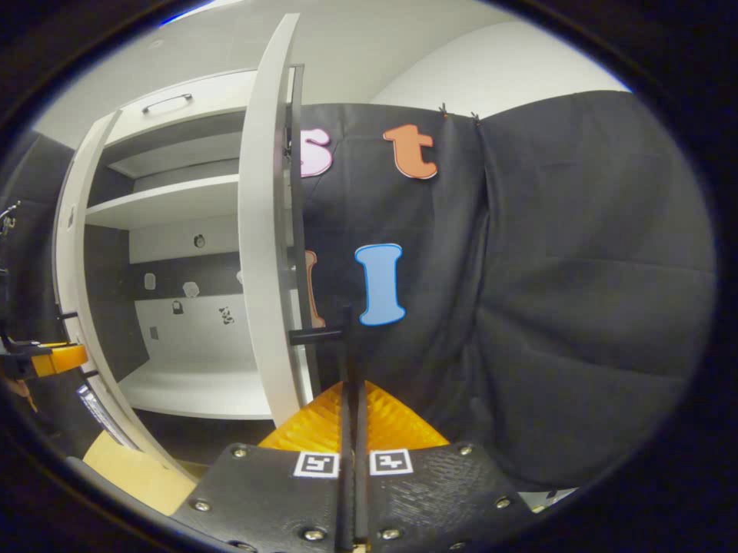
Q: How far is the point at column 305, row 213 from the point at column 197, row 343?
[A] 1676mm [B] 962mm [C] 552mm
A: [C]
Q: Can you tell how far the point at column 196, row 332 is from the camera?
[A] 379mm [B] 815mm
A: [A]
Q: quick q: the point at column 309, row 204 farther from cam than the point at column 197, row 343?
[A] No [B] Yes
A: [B]
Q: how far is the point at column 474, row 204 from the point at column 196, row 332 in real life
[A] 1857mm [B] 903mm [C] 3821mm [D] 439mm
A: [B]
